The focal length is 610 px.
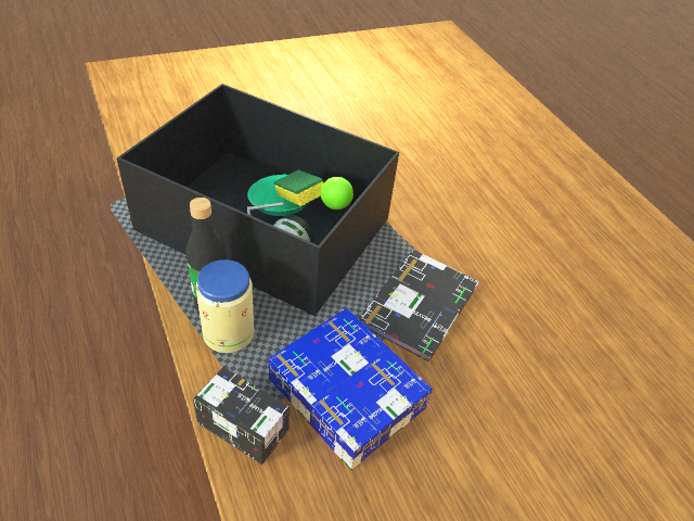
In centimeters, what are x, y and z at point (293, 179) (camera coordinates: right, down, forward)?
(-10.1, -15.2, 116.2)

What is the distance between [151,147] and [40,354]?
86.6 centimetres

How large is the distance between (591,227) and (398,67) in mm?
722

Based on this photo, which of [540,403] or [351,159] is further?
[351,159]

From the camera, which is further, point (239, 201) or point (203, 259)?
point (239, 201)

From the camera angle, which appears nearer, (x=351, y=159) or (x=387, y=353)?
(x=387, y=353)

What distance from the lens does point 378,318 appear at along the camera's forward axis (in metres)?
1.07

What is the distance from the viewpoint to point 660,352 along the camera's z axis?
1085 mm

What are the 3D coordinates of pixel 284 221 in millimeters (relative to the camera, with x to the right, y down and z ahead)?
(-113, -70, 1122)

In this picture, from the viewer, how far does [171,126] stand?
1161 mm

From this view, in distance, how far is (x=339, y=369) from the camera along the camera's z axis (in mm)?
939

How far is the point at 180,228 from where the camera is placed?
1.11 meters

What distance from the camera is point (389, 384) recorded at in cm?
92.7

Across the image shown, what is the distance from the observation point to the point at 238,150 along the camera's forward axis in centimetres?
135.4

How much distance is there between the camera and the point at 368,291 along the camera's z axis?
1.13m

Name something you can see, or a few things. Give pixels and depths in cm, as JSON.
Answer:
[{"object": "box", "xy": [242, 415], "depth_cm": 86.3}, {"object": "jar", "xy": [226, 305], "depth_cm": 92.4}, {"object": "book", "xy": [419, 304], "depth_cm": 109.7}]

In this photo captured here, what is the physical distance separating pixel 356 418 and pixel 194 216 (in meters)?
0.38

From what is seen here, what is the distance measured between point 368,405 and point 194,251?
0.35 meters
